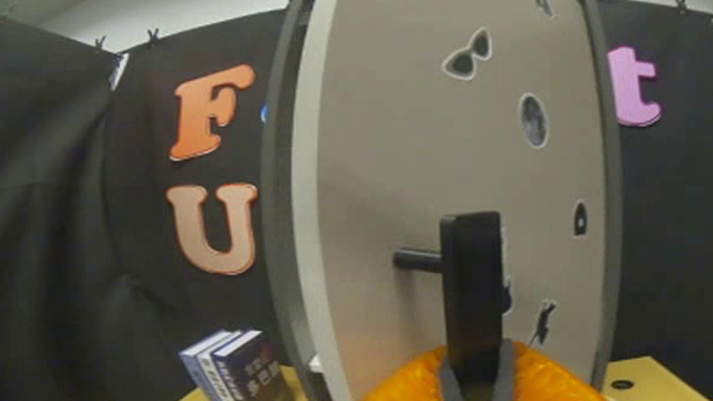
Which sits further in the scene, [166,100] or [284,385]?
[166,100]

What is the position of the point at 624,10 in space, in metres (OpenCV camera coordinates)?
(0.764, -0.708, 0.884)

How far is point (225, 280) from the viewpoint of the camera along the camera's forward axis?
1134mm

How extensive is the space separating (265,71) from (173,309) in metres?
0.885

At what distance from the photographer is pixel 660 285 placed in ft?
2.915

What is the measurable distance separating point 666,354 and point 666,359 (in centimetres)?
2.2

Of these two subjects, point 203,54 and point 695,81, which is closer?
point 695,81

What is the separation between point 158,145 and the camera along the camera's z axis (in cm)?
118.9

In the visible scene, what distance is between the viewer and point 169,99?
3.876 ft

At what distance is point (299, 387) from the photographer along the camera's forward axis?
92.0cm

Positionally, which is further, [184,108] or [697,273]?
[184,108]

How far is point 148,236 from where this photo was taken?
3.835 ft

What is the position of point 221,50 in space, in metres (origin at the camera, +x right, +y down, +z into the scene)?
(-0.465, -0.531, 1.135)

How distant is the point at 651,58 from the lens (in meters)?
0.877

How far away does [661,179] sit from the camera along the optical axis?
2.903 ft

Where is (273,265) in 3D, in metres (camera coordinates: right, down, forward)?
(-0.113, 0.095, 0.514)

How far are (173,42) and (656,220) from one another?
5.611 ft

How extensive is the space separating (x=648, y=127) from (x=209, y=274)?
1403 millimetres

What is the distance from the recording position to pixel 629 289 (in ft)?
3.039

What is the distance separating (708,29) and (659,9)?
19.1cm

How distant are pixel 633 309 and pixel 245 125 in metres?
1.300
